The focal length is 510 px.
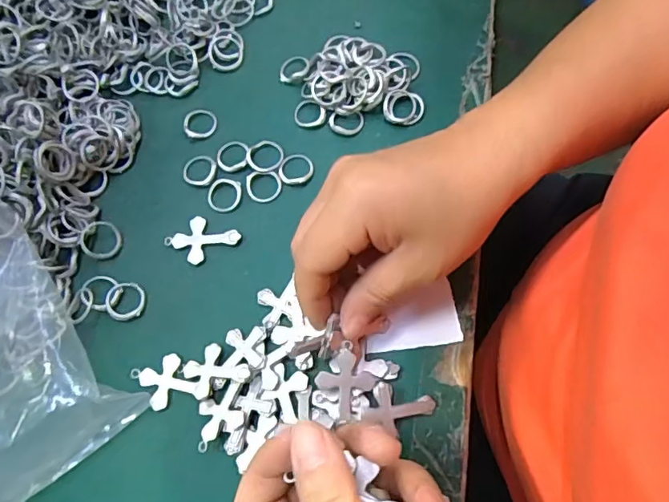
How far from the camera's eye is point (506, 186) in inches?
8.95

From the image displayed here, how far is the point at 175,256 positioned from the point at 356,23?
0.197 meters

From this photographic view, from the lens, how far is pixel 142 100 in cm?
34.3

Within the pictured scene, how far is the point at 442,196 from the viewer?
0.720 ft

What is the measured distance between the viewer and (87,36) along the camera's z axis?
34.0 centimetres

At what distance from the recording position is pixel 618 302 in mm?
209

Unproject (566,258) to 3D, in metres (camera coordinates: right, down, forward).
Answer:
(0.126, 0.004, 0.279)

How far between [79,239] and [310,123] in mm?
154

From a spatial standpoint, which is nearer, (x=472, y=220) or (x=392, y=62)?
(x=472, y=220)

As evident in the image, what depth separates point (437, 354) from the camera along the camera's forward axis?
0.900 ft

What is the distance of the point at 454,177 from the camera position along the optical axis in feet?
0.723

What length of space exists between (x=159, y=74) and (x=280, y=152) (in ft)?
0.344

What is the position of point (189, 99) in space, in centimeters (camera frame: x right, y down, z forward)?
(-9.6, -10.0, 33.9)

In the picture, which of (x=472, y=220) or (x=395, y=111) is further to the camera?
(x=395, y=111)

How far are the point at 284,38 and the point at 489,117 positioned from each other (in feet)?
0.566

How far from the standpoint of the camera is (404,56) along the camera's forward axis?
1.103 feet

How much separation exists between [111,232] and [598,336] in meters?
0.264

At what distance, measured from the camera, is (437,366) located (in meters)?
0.273

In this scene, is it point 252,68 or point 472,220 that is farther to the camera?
point 252,68

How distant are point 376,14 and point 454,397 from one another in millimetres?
254

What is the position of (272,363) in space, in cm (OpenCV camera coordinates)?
(-3.3, 6.0, 27.2)

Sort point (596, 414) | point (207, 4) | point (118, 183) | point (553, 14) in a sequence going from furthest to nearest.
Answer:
point (553, 14)
point (207, 4)
point (118, 183)
point (596, 414)

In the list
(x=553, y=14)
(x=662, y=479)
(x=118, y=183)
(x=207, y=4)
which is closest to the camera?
(x=662, y=479)
